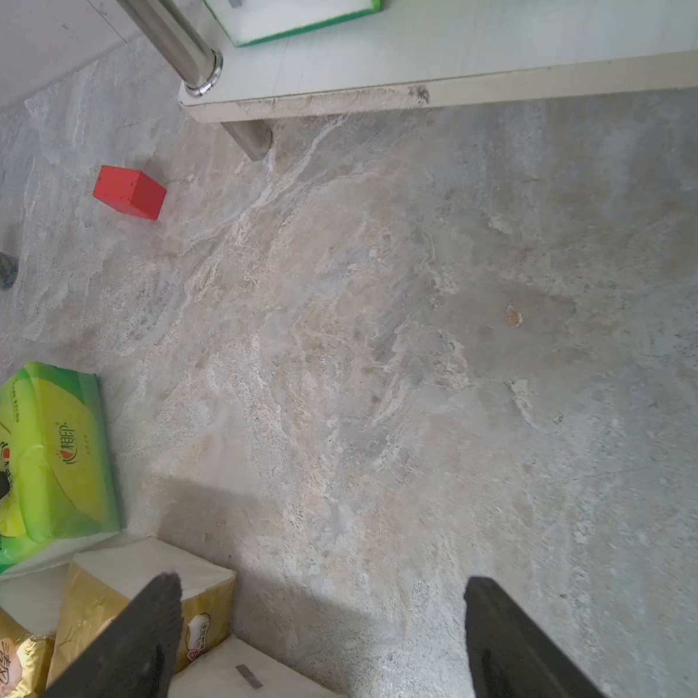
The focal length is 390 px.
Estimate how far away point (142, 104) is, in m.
0.41
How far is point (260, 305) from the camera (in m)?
0.29
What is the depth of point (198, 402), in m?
0.31
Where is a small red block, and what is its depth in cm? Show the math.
Position in the image: (125, 190)
Endpoints: (97, 180), (162, 202)
Size in pixels = √((162 − 97)² + (202 − 180)²) = 69 px
Real size ≈ 6.4 cm
Distance = focal length × real size ÷ size in pixels = 390 × 6.4 ÷ 69 = 36.2 cm
